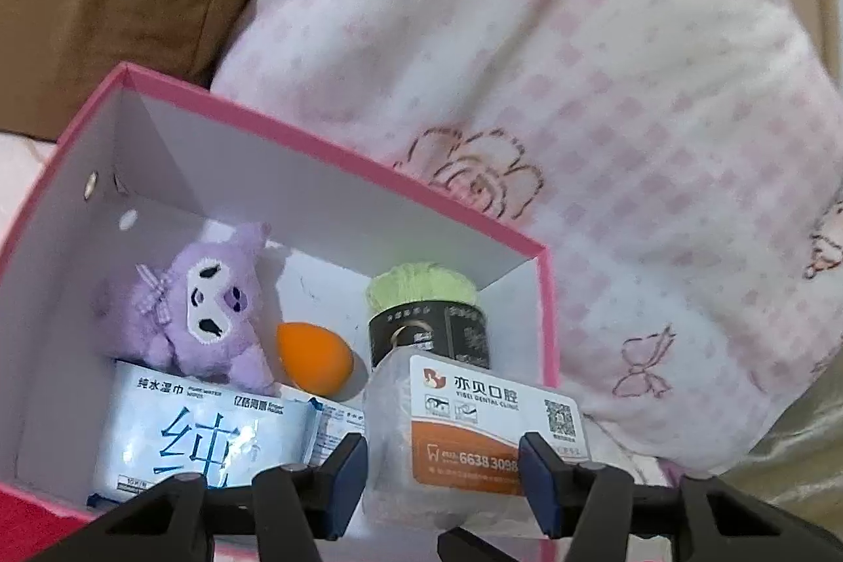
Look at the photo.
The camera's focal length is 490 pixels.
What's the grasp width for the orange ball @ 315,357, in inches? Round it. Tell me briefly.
To grasp the orange ball @ 315,357, the gripper must open about 2 inches.

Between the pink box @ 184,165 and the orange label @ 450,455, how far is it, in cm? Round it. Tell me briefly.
The pink box @ 184,165 lies at a distance from the orange label @ 450,455 of about 23 centimetres.

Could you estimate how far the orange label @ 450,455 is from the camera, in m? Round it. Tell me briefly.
The orange label @ 450,455 lies at roughly 0.15 metres from the camera.

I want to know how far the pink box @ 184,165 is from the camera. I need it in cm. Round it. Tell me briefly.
The estimated depth of the pink box @ 184,165 from the camera is 25 centimetres.

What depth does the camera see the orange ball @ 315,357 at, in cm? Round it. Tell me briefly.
Looking through the camera, the orange ball @ 315,357 is about 28 centimetres away.

